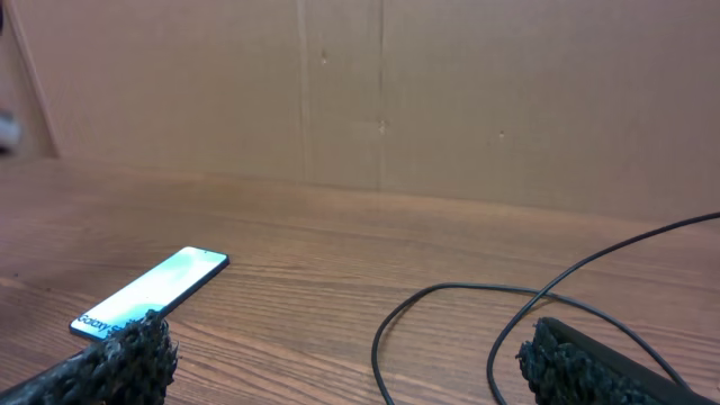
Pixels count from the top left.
1. What depth would a depth sensor at the camera report for the phone @ (161, 288)?
403 mm.
2. If I wanted my jaws lined up with the phone @ (161, 288), how far would I slide sideways?
Left 219 mm.
